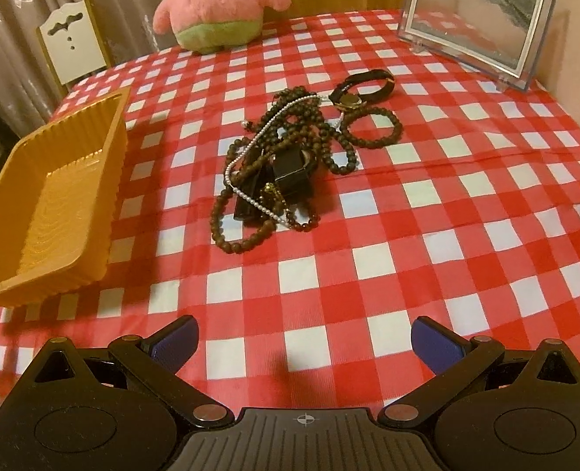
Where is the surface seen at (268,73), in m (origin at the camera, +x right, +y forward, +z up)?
(-0.032, 0.408, 0.222)

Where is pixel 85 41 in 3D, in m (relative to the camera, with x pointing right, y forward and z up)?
(-0.944, 1.077, 0.882)

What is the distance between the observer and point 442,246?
0.219m

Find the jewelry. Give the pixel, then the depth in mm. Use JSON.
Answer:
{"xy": [255, 166], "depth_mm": 263}

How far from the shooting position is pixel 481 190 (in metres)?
0.240

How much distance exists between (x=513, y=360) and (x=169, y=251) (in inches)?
9.91

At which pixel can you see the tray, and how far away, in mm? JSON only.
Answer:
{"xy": [118, 148], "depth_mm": 308}

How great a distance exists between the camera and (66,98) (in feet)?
1.765

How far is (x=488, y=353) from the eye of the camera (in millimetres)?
73

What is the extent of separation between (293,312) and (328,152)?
152mm

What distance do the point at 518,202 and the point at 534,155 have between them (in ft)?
0.252

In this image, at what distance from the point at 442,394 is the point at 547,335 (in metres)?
0.177

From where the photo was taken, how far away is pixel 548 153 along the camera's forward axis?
0.819ft

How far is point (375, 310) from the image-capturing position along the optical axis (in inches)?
7.95

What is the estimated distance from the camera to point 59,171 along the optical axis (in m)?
0.363

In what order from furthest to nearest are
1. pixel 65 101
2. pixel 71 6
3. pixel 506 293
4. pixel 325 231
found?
pixel 71 6 → pixel 65 101 → pixel 325 231 → pixel 506 293

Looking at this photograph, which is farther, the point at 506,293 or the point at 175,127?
the point at 175,127

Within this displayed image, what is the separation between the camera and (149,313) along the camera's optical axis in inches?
9.08

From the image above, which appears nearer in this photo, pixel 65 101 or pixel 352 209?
pixel 352 209

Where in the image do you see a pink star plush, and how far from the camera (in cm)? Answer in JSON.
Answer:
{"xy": [219, 4], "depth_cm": 40.1}
